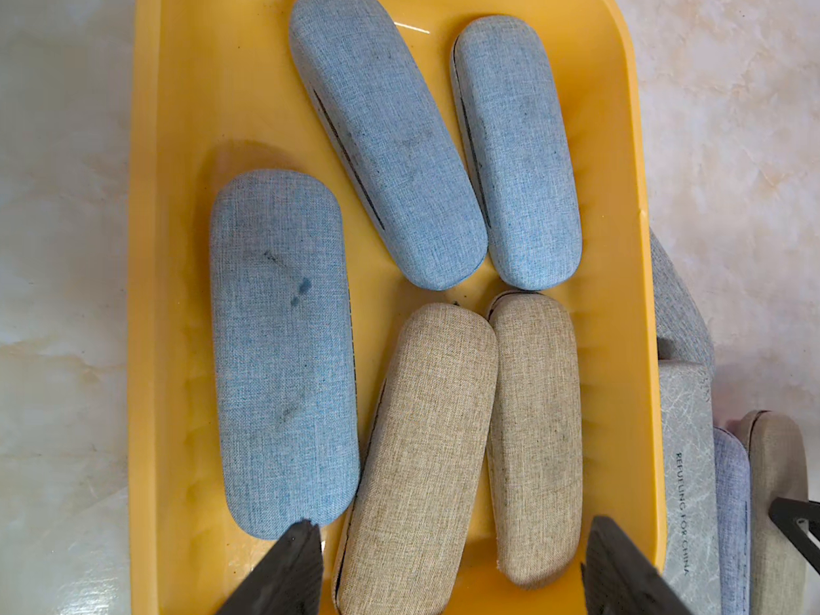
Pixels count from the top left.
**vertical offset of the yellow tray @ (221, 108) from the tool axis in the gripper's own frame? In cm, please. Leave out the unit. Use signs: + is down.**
-6.9

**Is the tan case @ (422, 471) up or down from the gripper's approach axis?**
down

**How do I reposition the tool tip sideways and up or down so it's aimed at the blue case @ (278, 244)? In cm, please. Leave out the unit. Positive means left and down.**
(7.3, -2.1)

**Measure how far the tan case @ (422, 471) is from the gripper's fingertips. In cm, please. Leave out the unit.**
12.2

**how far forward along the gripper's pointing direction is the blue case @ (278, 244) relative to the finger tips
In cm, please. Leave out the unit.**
12.2

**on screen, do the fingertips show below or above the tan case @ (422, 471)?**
below

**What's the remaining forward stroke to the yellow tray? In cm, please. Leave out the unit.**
17.8

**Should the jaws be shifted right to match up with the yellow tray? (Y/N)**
N

